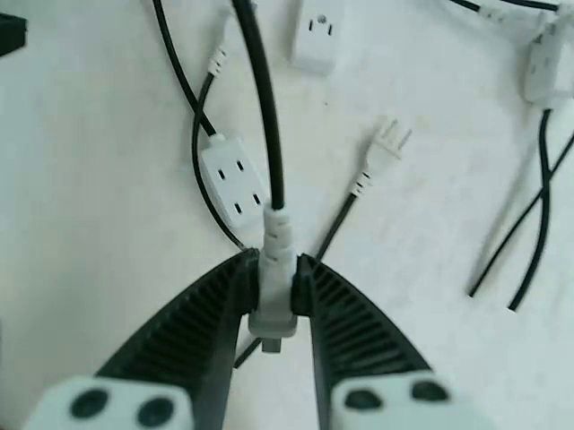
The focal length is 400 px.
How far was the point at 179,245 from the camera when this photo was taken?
0.25 meters

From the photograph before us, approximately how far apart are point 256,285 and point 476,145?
0.21m

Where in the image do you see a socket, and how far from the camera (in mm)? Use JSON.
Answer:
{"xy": [231, 179], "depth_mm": 237}

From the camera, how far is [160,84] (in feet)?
0.84

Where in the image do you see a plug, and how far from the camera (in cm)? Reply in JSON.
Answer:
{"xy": [272, 315], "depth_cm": 12.7}

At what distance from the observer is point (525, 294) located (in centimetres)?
26.0

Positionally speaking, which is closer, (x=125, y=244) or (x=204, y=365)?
(x=204, y=365)

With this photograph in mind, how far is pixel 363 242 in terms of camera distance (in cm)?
26.1

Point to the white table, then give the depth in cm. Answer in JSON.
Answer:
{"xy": [99, 296], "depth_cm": 24.5}

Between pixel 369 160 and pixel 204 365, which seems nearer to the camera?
pixel 204 365

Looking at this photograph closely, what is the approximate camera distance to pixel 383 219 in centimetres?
26.3

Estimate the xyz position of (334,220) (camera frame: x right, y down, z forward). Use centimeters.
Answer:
(2.5, 0.3, 26.0)

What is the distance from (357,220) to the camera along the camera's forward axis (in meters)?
0.26

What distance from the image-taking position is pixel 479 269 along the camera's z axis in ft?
0.87

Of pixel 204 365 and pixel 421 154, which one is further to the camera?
pixel 421 154

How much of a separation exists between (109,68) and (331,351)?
0.24m

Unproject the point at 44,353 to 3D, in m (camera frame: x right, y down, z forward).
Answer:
(-0.149, 0.082, 0.240)

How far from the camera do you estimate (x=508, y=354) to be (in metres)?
0.26

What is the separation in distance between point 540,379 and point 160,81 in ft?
1.02

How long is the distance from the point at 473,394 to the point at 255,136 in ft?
0.71
